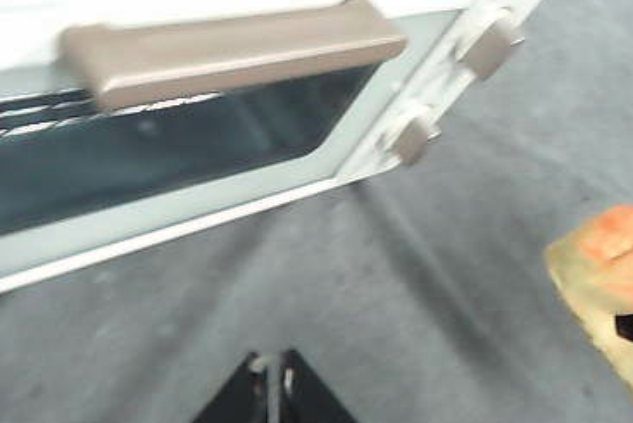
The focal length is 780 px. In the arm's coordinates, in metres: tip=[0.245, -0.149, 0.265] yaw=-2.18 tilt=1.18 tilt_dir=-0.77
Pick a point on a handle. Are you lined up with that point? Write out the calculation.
Handle: pixel (130, 66)
Going straight down, the gripper lands: below the picture
Error right in the picture: about -0.031 m
Error up in the picture: about 0.114 m
Picture right, in the arm's axes = (cos(yaw), sin(yaw)) = (cos(-2.18), sin(-2.18)) = (-0.572, -0.820)
Picture up, in the arm's axes = (-sin(yaw), cos(yaw)) = (0.820, -0.572)
Move = error right * picture right + error up * picture up = -0.031 * (-0.572, -0.820) + 0.114 * (0.820, -0.572) = (0.111, -0.040) m
New position = tip + move = (0.245, -0.149) + (0.111, -0.040) = (0.356, -0.189) m
Length of the move = sqrt(0.111^2 + (-0.040)^2) = 0.118 m
Lined up (within 0.02 m)? 0.118 >= 0.02, so no
